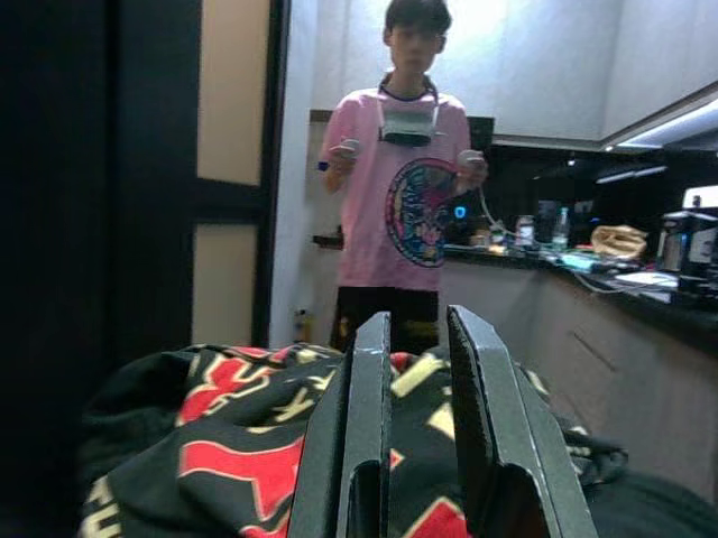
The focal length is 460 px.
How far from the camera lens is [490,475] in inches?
2.67

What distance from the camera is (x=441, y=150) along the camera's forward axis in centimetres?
132.1

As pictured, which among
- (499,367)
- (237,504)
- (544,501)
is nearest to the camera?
(544,501)

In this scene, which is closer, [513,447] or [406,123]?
[513,447]

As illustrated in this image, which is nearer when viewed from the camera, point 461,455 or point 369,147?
point 461,455

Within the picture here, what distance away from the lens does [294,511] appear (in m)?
0.063

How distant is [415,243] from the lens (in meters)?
1.380

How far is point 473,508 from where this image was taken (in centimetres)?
7.5

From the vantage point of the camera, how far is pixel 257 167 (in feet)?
3.374

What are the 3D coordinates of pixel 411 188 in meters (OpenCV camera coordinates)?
(0.150, -0.234, 1.346)

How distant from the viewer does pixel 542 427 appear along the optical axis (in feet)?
0.237

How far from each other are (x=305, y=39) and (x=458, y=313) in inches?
50.84

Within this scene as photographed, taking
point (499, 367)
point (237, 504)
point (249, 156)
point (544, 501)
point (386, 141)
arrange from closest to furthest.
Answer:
point (544, 501) → point (499, 367) → point (237, 504) → point (249, 156) → point (386, 141)

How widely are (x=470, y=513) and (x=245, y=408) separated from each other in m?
0.141

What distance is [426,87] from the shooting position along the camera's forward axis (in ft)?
4.350

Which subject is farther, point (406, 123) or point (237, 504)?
point (406, 123)

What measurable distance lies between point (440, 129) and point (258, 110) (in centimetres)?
54.3

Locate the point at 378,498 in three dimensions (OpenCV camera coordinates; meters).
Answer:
(0.003, 0.034, 0.067)

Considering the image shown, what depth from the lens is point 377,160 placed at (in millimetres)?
1334

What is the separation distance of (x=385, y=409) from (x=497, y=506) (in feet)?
0.074

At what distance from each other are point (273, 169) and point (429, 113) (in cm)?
49.8

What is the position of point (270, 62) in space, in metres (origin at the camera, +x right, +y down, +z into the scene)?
(-0.206, -0.477, 1.050)

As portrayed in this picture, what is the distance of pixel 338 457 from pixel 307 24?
1.349 metres
